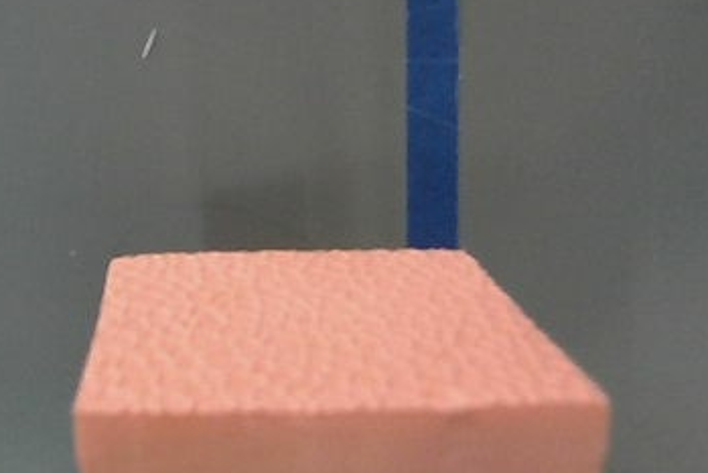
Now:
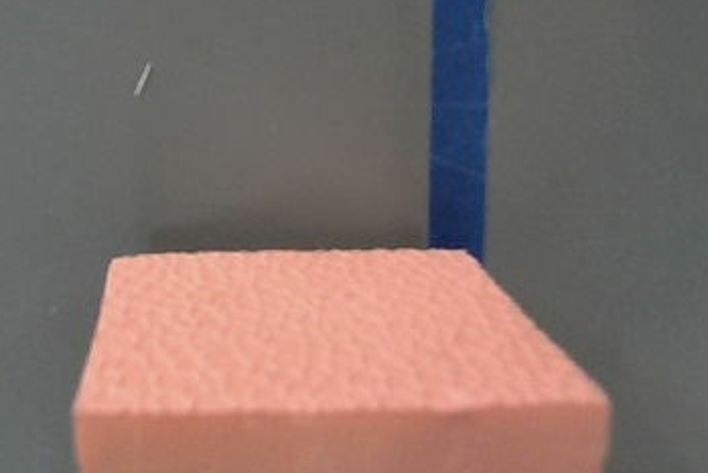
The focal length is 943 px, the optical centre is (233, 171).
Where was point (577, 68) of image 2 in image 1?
[536, 26]
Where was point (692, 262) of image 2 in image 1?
[644, 201]
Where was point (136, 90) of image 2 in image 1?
[142, 52]
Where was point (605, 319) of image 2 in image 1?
[566, 254]
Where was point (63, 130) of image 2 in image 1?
[77, 89]
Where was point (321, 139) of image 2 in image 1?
[308, 93]
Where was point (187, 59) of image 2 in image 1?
[187, 24]
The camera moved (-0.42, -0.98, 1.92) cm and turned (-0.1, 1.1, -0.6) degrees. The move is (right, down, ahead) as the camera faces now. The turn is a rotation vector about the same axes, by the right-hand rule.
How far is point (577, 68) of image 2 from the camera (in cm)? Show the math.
Match in image 1: (536, 26)
Lens distortion: small
Corrected for the turn = (536, 26) rotated by (0.1, -1.1, 0.6) degrees = (518, 28)
Parallax in x = 518 - 577 = -59 px
Pixels from centre = 518 - 233 = 285 px
Depth = (focal length · move right - pixels from centre · move ahead) / parallax = (943 · (-0.42) - 285 · 1.92) / (-59) = (-396.06 - 547.2) / (-59) = -943.26 / (-59) = 16.0 cm
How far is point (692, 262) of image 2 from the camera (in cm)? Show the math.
Match in image 1: (644, 201)
Lens distortion: small
Corrected for the turn = (644, 201) rotated by (0.1, -1.1, 0.6) degrees = (622, 203)
Parallax in x = 622 - 692 = -70 px
Pixels from centre = 622 - 233 = 389 px
Depth = (focal length · move right - pixels from centre · move ahead) / parallax = (943 · (-0.42) - 389 · 1.92) / (-70) = (-396.06 - 746.88) / (-70) = -1142.94 / (-70) = 16.3 cm
